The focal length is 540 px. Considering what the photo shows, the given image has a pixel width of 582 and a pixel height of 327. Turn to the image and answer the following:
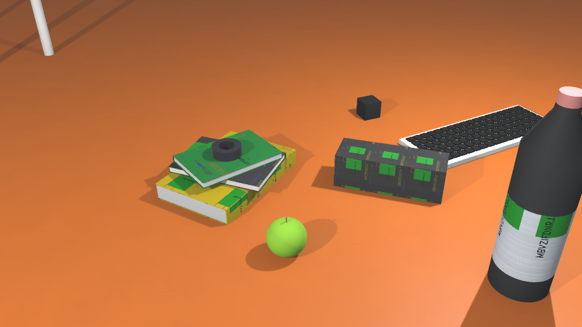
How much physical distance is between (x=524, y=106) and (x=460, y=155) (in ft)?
1.14

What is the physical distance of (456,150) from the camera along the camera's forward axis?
111.1 cm

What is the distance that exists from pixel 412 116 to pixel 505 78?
37.2 cm

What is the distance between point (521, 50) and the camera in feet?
5.44

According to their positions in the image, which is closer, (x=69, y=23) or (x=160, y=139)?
(x=160, y=139)

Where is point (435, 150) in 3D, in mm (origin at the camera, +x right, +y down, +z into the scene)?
(300, -28, 1112)

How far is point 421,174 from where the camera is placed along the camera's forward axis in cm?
96.0

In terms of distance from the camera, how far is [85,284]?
0.81 metres

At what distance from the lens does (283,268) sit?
83.8 centimetres

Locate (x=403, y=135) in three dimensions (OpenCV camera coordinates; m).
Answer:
(0.253, -0.063, 1.203)

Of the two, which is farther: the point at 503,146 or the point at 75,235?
the point at 503,146

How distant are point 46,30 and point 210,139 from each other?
2.784ft

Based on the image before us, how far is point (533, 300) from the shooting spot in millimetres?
773

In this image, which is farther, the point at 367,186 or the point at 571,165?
the point at 367,186

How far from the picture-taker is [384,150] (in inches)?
39.75

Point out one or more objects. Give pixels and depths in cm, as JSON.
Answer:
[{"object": "cube", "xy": [368, 108], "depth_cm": 125.1}, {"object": "book", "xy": [222, 171], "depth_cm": 97.4}, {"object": "bottle", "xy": [540, 202], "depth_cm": 68.8}]

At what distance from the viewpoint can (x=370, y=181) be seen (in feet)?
3.29

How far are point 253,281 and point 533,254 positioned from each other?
0.40m
